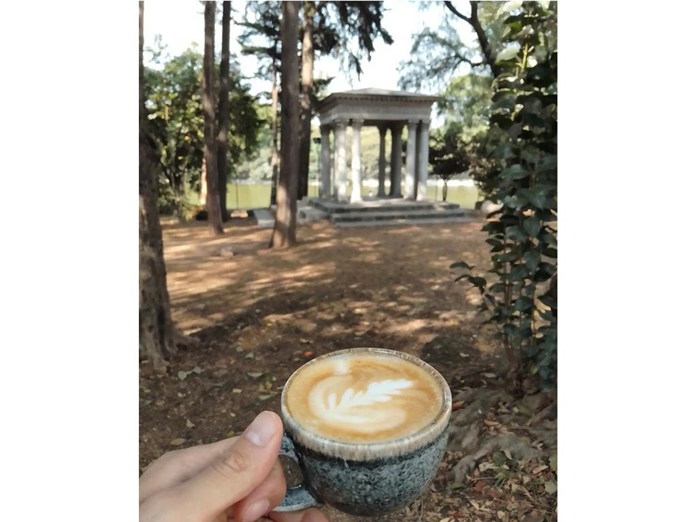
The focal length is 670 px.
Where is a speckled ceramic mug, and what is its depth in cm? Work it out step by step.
Location: (365, 462)
Edges: (276, 508), (446, 433)
Apparent span = sqrt((446 - 276)^2 + (508 - 433)^2) = 186 px
Real span: about 9.8 cm
Distance from the camera = focal length * real span / apparent span = 670 * 9.8 / 186 = 35.3 cm
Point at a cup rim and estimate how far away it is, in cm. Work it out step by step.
Location: (369, 446)
Edges: (284, 426), (451, 410)
Apparent span = sqrt((451 - 284)^2 + (426 - 410)^2) = 168 px
Real span: about 8.8 cm
Distance from the camera = focal length * real span / apparent span = 670 * 8.8 / 168 = 35.1 cm
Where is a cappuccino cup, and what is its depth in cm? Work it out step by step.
Location: (364, 430)
Edges: (278, 511), (432, 367)
Apparent span = sqrt((432 - 278)^2 + (511 - 367)^2) = 211 px
Real span: about 11.5 cm
Distance from the camera = focal length * real span / apparent span = 670 * 11.5 / 211 = 36.5 cm
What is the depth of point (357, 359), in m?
0.41
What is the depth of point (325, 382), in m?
0.40
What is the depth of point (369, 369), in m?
0.41
